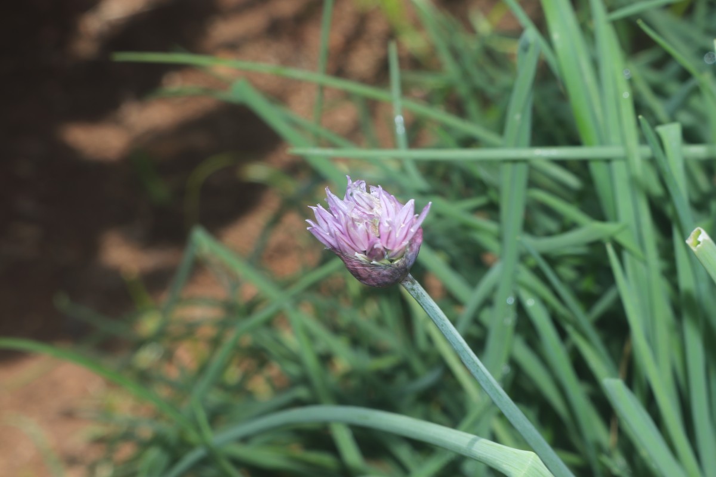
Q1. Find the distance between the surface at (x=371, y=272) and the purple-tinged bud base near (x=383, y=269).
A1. about 0.3 cm

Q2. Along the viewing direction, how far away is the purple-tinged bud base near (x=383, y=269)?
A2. about 23.4 cm

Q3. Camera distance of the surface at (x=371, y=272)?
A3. about 23.6 cm

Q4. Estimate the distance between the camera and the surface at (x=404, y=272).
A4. about 23.5 cm

